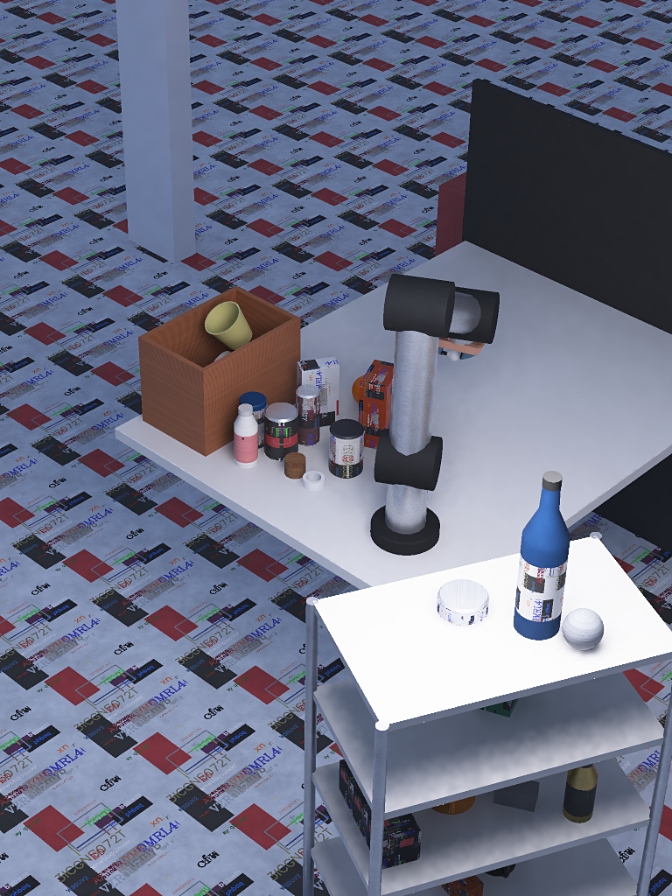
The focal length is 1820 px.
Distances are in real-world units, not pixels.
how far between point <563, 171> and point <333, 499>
112 cm
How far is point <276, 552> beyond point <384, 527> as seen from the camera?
98 cm
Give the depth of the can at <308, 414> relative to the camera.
394 cm
